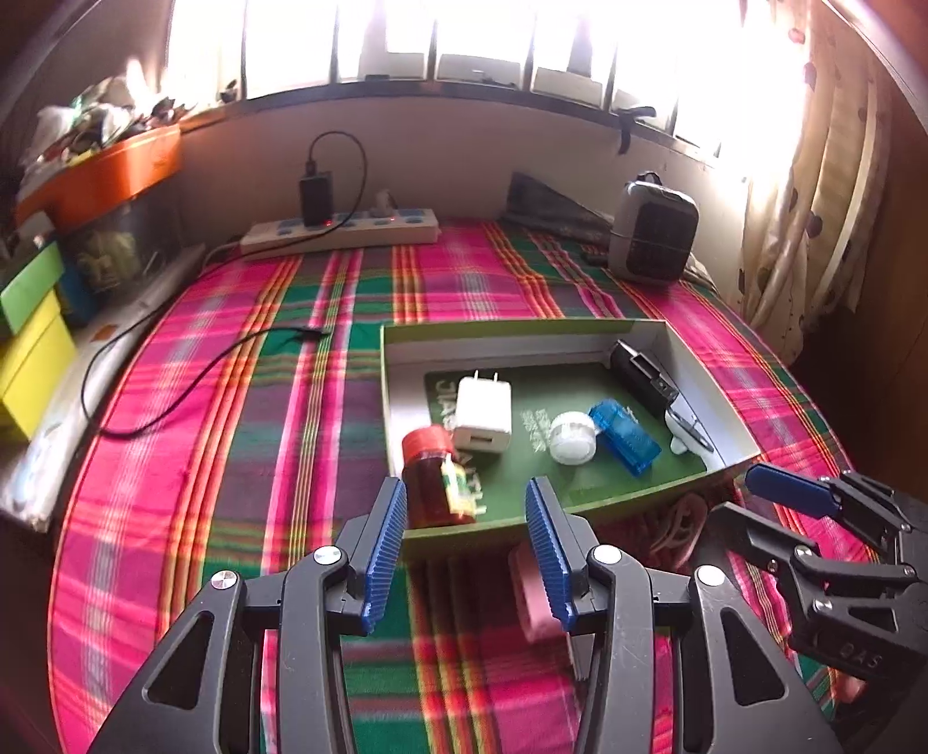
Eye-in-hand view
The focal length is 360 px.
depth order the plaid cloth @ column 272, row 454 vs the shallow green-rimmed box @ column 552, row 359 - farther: The shallow green-rimmed box
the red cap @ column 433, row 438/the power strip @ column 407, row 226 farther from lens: The power strip
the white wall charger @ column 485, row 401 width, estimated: 32 mm
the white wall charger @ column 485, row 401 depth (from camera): 210 mm
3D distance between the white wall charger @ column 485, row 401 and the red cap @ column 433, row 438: 47 mm
